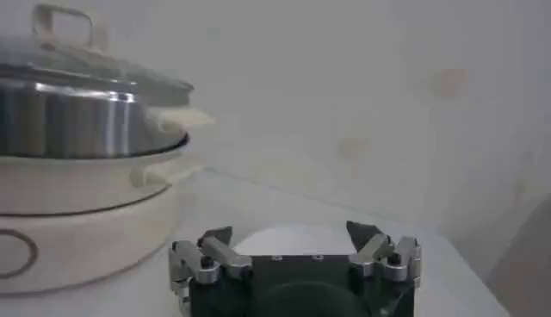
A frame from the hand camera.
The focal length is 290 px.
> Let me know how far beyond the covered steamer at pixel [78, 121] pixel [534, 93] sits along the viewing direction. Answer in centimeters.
28.3
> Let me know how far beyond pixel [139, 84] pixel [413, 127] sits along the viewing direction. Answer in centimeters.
31.1
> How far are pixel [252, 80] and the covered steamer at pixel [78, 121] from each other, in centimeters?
42.6
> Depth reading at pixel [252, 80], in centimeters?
62.4
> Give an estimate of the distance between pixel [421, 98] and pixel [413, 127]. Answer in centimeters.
5.9
